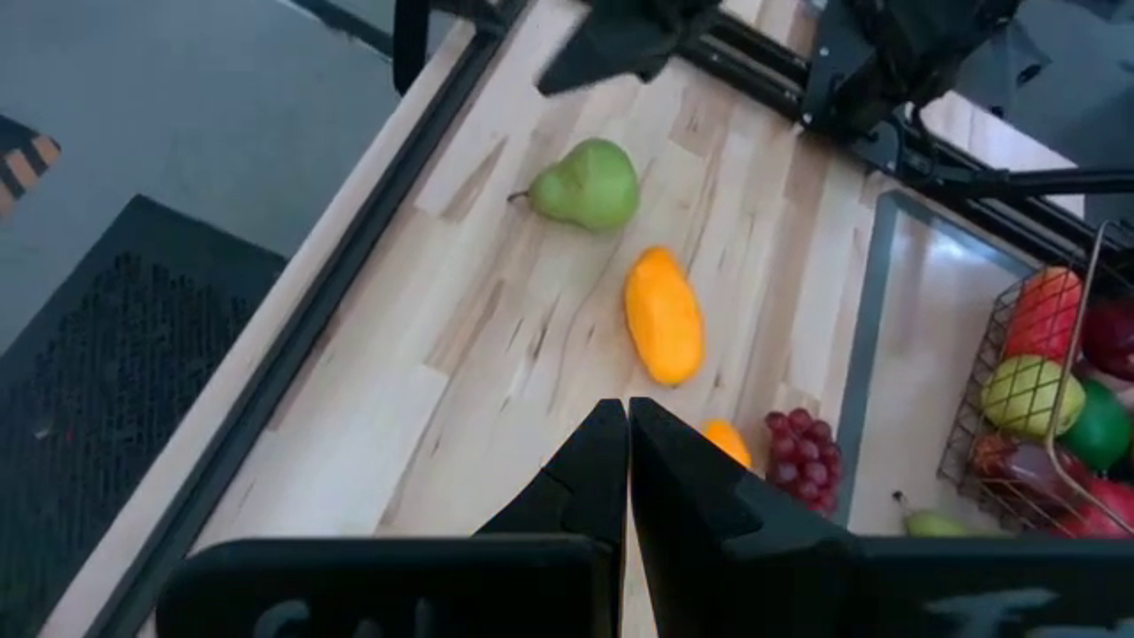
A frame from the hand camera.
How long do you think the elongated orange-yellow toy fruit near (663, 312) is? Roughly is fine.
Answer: ~0.11 m.
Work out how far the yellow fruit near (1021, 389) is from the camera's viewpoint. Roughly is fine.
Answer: ~0.51 m.
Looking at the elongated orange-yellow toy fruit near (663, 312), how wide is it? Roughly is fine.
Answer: ~0.06 m.
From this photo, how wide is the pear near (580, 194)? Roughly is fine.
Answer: ~0.08 m.
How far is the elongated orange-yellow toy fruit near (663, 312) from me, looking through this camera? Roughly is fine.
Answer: ~0.45 m.
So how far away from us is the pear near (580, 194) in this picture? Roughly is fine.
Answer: ~0.46 m.
